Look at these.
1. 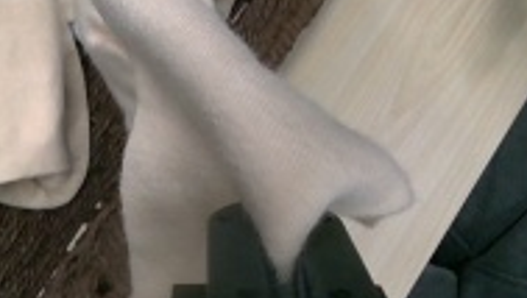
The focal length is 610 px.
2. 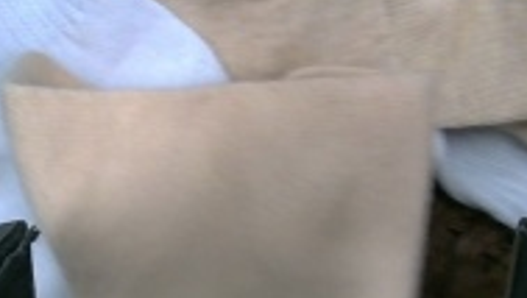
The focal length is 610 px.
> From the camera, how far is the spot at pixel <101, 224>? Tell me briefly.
Its depth is about 11.7 cm.
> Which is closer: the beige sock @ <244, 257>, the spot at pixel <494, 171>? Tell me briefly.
The beige sock @ <244, 257> is the nearer one.
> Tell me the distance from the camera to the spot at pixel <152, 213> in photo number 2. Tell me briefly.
I'd estimate 11.8 cm.
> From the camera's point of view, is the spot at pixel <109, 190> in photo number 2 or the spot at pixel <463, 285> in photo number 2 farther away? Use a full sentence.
The more distant is the spot at pixel <463, 285> in photo number 2.
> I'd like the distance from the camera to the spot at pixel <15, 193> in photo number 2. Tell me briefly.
13.4 cm.
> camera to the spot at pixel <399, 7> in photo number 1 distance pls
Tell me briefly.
That's 37.8 cm.
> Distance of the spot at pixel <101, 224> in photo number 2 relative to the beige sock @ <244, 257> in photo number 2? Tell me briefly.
About 2.9 cm, straight-line.
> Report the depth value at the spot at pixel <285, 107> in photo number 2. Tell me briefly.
Depth: 12.1 cm.
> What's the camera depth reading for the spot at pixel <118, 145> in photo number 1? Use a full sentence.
The camera is 30.6 cm from the spot at pixel <118, 145> in photo number 1.
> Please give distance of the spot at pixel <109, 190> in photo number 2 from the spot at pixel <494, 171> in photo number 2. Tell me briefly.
Straight line: 9.7 cm.
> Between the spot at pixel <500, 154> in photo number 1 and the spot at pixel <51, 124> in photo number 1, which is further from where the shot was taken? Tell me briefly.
The spot at pixel <500, 154> in photo number 1, I'd say.
